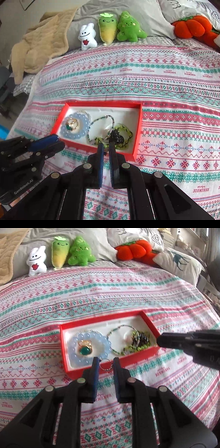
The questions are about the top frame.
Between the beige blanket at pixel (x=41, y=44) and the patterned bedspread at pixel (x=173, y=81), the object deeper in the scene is the beige blanket.
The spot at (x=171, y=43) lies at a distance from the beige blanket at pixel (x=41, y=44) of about 100 centimeters.
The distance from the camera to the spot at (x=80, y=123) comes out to 22 centimeters.
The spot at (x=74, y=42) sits 62 centimeters from the camera.
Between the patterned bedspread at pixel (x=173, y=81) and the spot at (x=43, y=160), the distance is 35 centimeters.
